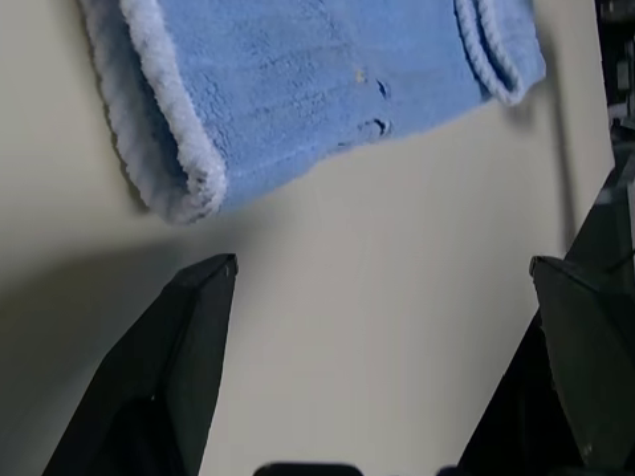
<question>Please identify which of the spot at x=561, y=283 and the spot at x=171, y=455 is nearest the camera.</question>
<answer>spot at x=171, y=455</answer>
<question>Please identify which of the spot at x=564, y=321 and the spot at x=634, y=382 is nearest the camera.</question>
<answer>spot at x=634, y=382</answer>
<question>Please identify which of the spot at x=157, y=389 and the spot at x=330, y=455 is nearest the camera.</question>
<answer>spot at x=157, y=389</answer>
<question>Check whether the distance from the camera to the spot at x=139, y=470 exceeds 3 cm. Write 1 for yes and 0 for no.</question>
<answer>1</answer>
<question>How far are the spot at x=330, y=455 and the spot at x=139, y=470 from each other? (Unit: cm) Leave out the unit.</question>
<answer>14.5</answer>
